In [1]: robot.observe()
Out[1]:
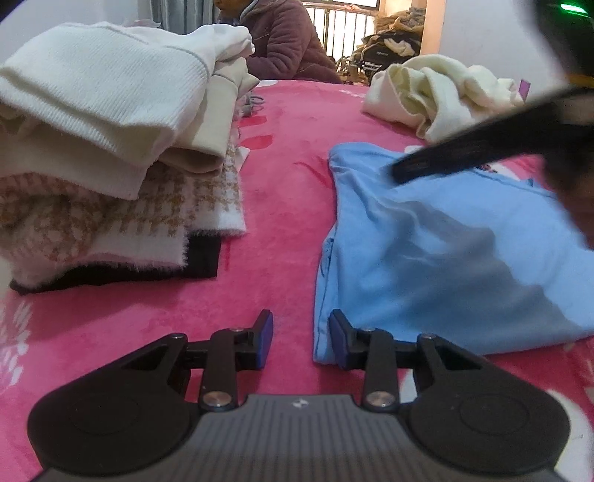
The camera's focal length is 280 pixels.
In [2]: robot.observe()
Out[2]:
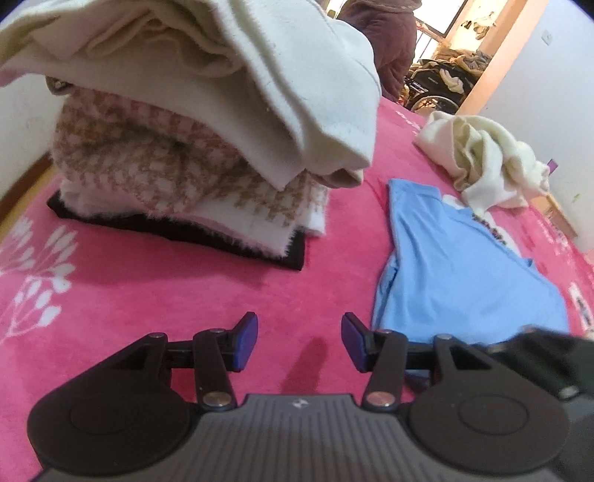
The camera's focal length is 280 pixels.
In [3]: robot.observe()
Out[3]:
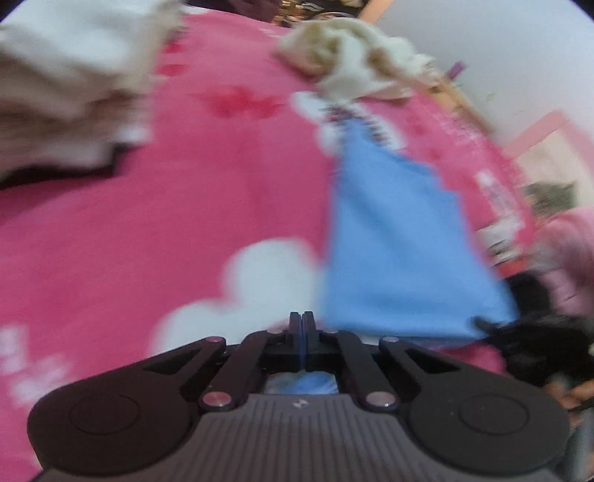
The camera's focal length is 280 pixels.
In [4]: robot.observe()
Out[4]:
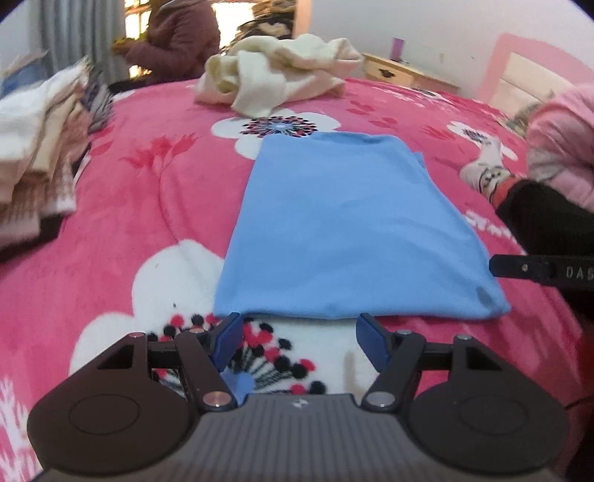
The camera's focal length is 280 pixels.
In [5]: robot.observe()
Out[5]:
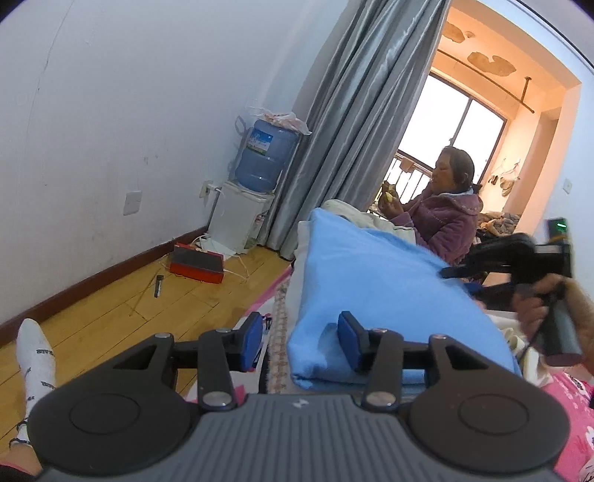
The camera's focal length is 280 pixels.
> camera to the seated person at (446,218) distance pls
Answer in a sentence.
The distance between the lens and the seated person at (446,218) is 103.3cm.
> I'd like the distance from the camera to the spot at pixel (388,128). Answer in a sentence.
The z-distance from the camera to the spot at pixel (388,128) is 139.7cm.
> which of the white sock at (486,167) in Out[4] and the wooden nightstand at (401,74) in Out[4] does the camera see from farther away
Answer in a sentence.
Between the white sock at (486,167) in Out[4] and the wooden nightstand at (401,74) in Out[4], the greater distance from the camera belongs to the wooden nightstand.
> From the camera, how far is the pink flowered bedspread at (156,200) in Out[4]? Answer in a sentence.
The camera sees the pink flowered bedspread at (156,200) in Out[4] at a depth of 28.0cm.
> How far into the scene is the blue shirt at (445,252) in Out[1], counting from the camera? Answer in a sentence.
The distance from the camera to the blue shirt at (445,252) in Out[1] is 19.5cm.
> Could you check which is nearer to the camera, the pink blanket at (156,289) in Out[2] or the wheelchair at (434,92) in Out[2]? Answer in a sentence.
From the camera's viewpoint, the closer of the pink blanket at (156,289) in Out[2] and the wheelchair at (434,92) in Out[2] is the pink blanket.
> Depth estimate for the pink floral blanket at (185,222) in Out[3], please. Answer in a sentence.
The scene depth at the pink floral blanket at (185,222) in Out[3] is 20.9cm.
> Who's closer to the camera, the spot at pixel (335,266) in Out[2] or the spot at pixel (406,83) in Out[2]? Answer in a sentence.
From the camera's viewpoint, the closer of the spot at pixel (335,266) in Out[2] and the spot at pixel (406,83) in Out[2] is the spot at pixel (335,266) in Out[2].
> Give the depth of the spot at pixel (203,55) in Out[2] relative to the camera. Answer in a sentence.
Along the camera's viewing axis, the spot at pixel (203,55) in Out[2] is 8.2cm out.
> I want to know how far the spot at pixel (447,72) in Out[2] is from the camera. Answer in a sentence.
The spot at pixel (447,72) in Out[2] lies at roughly 141.9cm from the camera.
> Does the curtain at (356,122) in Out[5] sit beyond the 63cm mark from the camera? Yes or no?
Yes.
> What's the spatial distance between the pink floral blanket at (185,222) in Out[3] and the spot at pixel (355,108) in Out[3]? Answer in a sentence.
The real-world distance between the pink floral blanket at (185,222) in Out[3] and the spot at pixel (355,108) in Out[3] is approximately 40.1cm.
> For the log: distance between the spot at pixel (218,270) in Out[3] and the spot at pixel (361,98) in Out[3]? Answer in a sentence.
The vector from the spot at pixel (218,270) in Out[3] to the spot at pixel (361,98) in Out[3] has a length of 49.1cm.
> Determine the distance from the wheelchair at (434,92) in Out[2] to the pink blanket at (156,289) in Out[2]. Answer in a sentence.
The vector from the wheelchair at (434,92) in Out[2] to the pink blanket at (156,289) in Out[2] has a length of 210.7cm.
